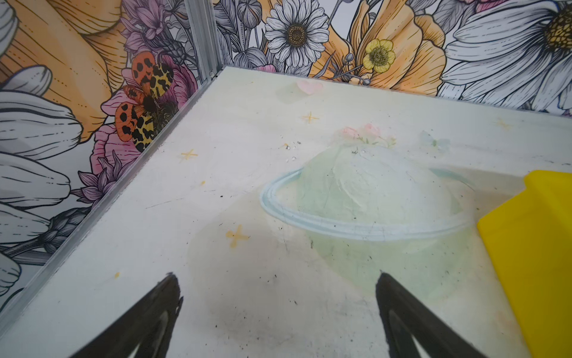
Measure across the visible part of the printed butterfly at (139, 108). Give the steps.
Real span ≈ 13.1 cm
Opposite edges: (130, 140), (154, 59)
Span in the image = √((154 − 130)² + (140 − 59)²) = 84 px
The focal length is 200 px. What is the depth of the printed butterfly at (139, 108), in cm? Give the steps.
Distance from the camera = focal length × real span ÷ span in the image = 200 × 13.1 ÷ 84 = 31.2 cm
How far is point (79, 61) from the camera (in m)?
0.231
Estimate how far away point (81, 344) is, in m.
0.156
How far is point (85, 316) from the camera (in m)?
0.167
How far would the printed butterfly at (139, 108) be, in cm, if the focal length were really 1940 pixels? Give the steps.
Distance from the camera = focal length × real span ÷ span in the image = 1940 × 13.1 ÷ 84 = 302.5 cm
